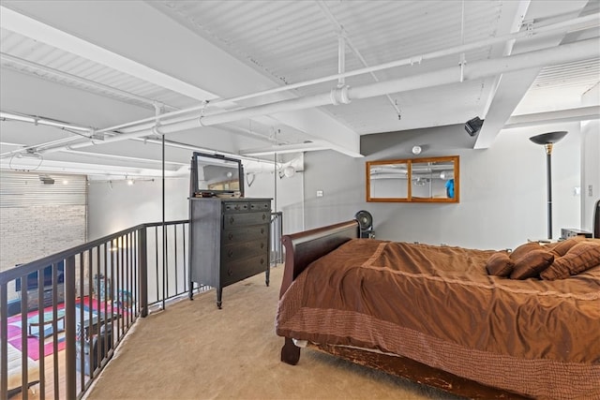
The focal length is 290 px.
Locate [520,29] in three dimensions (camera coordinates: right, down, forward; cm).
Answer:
(125, -96, 166)

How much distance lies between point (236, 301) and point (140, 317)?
100cm

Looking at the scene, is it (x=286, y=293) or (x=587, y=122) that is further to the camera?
(x=587, y=122)

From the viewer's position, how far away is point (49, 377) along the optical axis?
389cm

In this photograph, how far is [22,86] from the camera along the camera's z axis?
285 centimetres

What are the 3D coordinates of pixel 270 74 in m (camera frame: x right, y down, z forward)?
(-0.27, -1.15, 2.68)

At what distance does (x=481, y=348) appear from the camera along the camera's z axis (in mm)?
1532

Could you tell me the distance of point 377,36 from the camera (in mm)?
2086

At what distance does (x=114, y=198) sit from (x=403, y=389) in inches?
381

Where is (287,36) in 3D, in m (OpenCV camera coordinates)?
(-0.09, -1.16, 2.08)

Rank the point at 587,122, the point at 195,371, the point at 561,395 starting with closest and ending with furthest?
the point at 561,395, the point at 195,371, the point at 587,122

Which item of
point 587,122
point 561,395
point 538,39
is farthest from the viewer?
point 587,122

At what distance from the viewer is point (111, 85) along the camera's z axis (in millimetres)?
3053

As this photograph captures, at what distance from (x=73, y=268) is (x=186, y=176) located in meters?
5.78

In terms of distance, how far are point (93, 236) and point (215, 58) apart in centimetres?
962

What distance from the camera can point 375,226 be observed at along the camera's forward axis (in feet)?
17.6

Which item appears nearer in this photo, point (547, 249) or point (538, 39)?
point (538, 39)

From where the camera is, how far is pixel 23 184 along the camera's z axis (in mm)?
7906

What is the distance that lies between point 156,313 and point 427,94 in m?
3.79

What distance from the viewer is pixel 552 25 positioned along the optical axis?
1459 mm

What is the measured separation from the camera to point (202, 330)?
2.71 m

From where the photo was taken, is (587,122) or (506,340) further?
(587,122)

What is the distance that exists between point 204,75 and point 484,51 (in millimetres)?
2164
